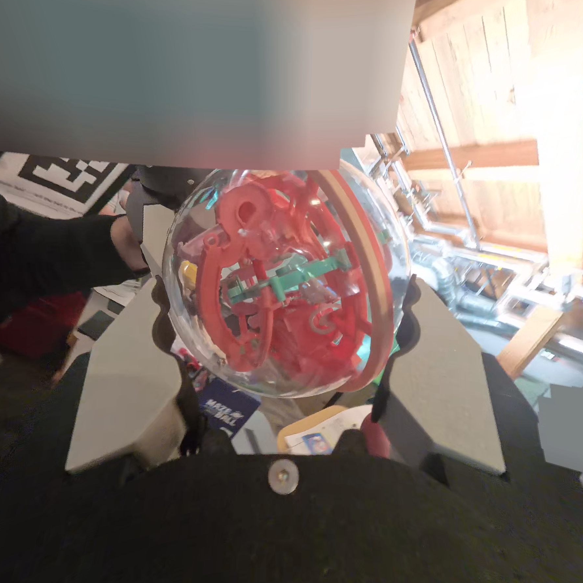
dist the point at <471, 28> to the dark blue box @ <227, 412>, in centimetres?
292.2 centimetres
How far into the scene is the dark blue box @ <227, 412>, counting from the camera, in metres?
0.754 metres
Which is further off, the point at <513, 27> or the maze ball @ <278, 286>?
the point at <513, 27>
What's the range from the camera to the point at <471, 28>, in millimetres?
1941 millimetres
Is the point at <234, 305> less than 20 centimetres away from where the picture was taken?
yes
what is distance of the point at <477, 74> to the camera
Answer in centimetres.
213.8 centimetres
